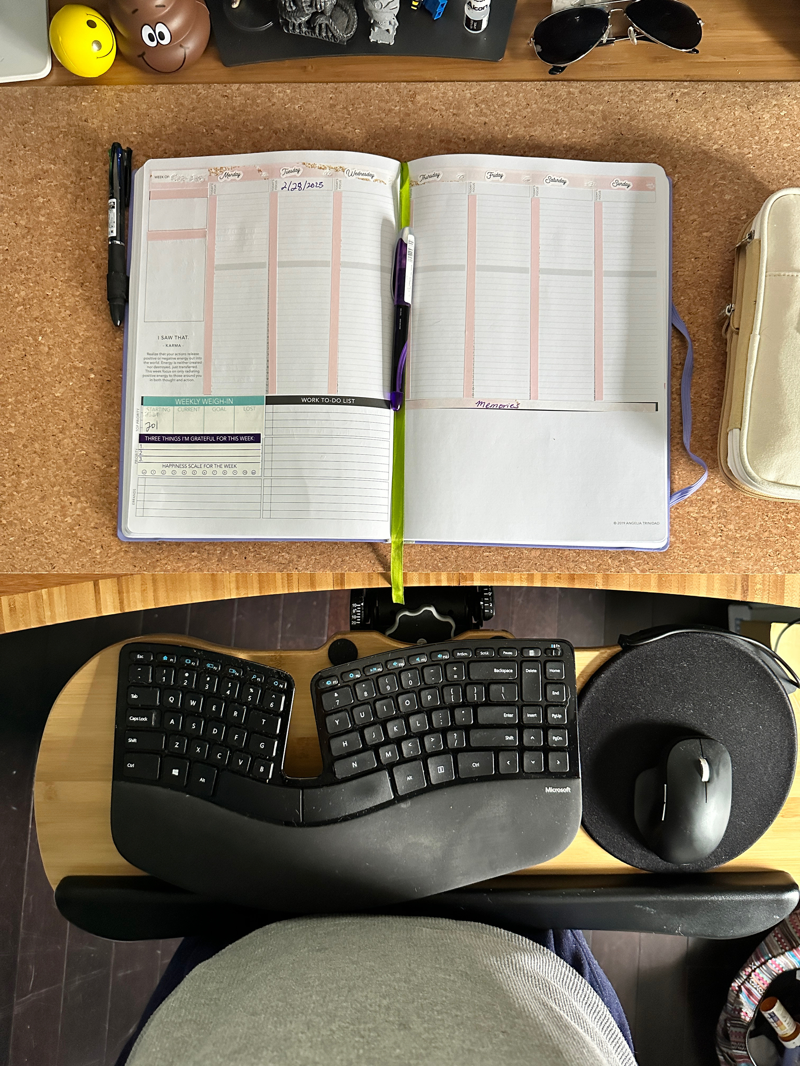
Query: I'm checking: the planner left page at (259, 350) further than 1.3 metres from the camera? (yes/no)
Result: No.
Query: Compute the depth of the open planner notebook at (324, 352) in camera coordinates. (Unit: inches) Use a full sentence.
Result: The range from the camera to the open planner notebook at (324, 352) is 25.9 inches.
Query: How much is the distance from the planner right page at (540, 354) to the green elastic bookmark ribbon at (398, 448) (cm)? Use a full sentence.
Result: The direct distance between the planner right page at (540, 354) and the green elastic bookmark ribbon at (398, 448) works out to 13.1 centimetres.
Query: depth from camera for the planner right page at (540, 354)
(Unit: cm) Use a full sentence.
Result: In this image, the depth of the planner right page at (540, 354) is roughly 66.2 centimetres.
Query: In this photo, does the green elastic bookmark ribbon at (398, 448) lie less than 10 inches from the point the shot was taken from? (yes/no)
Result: No.
